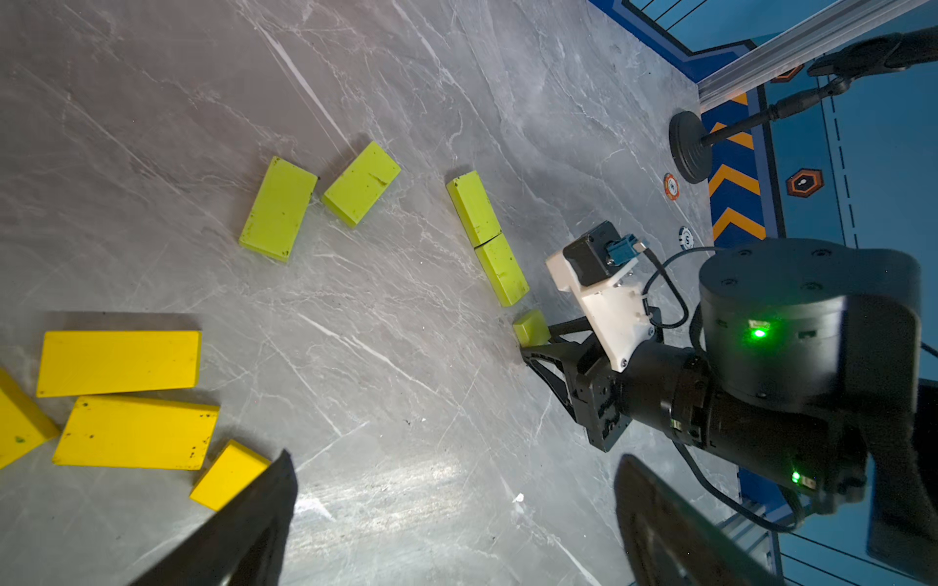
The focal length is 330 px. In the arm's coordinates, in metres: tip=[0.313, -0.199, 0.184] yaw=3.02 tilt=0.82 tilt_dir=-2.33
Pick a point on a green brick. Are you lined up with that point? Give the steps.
Green brick: at (467, 192)
Going straight down, the gripper lands at: (334, 397)
Gap right in the picture ~ 0.102 m
Gap up in the picture ~ 0.163 m
Picture right, in the arm's axes = (cos(yaw), sin(yaw)) = (cos(3.02), sin(3.02)) = (-0.993, 0.121)
Picture up, in the arm's axes = (-sin(yaw), cos(yaw)) = (-0.121, -0.993)
Move = gap right * picture right + gap up * picture up = 0.102 * (-0.993, 0.121) + 0.163 * (-0.121, -0.993) = (-0.121, -0.150) m
Target = tip + move = (0.313, -0.199) + (-0.121, -0.150) = (0.192, -0.349) m
Length of the move = sqrt((-0.121)**2 + (-0.150)**2) = 0.193 m
Lined up (within 0.02 m)? 0.193 >= 0.02, so no
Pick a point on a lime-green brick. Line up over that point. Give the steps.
Lime-green brick: at (496, 257)
Going straight down, the gripper lands at: (334, 397)
Gap right in the picture ~ 0.135 m
Gap up in the picture ~ 0.109 m
Picture right, in the arm's axes = (cos(yaw), sin(yaw)) = (cos(3.02), sin(3.02)) = (-0.993, 0.121)
Picture up, in the arm's axes = (-sin(yaw), cos(yaw)) = (-0.121, -0.993)
Move = gap right * picture right + gap up * picture up = 0.135 * (-0.993, 0.121) + 0.109 * (-0.121, -0.993) = (-0.147, -0.092) m
Target = tip + move = (0.313, -0.199) + (-0.147, -0.092) = (0.166, -0.291) m
Length of the move = sqrt((-0.147)**2 + (-0.092)**2) = 0.173 m
Lined up before the move (within 0.02 m)? 0.173 >= 0.02, so no
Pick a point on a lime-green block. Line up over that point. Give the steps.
Lime-green block: at (271, 228)
Going straight down, the gripper lands at: (334, 397)
Gap right in the picture ~ -0.048 m
Gap up in the picture ~ 0.105 m
Picture right, in the arm's axes = (cos(yaw), sin(yaw)) = (cos(3.02), sin(3.02)) = (-0.993, 0.121)
Picture up, in the arm's axes = (-sin(yaw), cos(yaw)) = (-0.121, -0.993)
Move = gap right * picture right + gap up * picture up = -0.048 * (-0.993, 0.121) + 0.105 * (-0.121, -0.993) = (0.035, -0.110) m
Target = tip + move = (0.313, -0.199) + (0.035, -0.110) = (0.348, -0.309) m
Length of the move = sqrt(0.035**2 + (-0.110)**2) = 0.115 m
Lined up before the move (within 0.02 m)? 0.115 >= 0.02, so no
